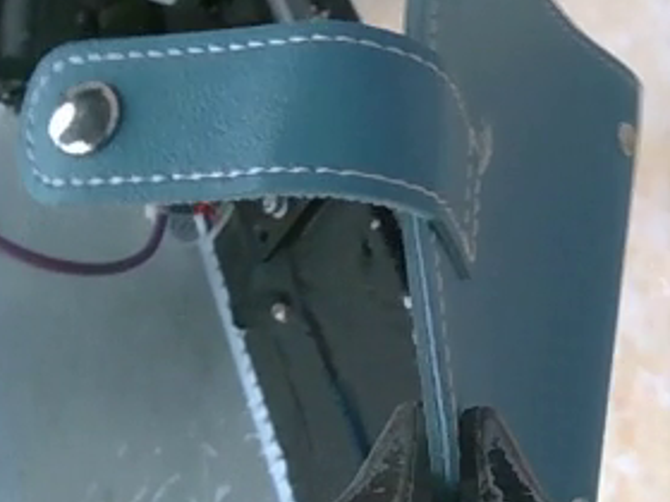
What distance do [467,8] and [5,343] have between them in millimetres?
733

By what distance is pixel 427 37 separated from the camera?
0.461 ft

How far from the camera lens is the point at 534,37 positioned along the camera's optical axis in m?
0.168

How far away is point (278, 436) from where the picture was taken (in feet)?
1.694

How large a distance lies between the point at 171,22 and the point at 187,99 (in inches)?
17.50

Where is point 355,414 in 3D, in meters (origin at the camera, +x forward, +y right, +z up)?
(0.474, 0.011, -0.075)

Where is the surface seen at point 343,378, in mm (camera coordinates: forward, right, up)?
(484, 5, -60)

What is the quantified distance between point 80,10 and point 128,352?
24.5 centimetres

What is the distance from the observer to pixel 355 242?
0.490 metres

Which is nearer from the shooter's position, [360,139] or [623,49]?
[360,139]

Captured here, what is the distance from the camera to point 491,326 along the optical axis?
5.97 inches

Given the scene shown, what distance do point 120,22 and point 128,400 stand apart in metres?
0.251

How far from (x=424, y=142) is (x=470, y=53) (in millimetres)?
31

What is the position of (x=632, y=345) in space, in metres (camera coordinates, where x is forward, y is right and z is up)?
(0.355, 0.105, -0.033)

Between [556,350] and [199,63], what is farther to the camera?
[556,350]

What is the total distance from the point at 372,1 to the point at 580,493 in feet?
1.188

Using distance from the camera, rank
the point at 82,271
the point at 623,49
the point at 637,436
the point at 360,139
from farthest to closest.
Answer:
the point at 82,271
the point at 623,49
the point at 637,436
the point at 360,139

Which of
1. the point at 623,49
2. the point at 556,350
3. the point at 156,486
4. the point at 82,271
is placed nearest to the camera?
the point at 556,350

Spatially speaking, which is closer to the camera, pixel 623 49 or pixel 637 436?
pixel 637 436

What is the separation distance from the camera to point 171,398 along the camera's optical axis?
0.607 m

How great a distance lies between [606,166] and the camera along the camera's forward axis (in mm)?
192

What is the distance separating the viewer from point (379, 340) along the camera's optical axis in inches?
18.36

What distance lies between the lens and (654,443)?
34.4 centimetres
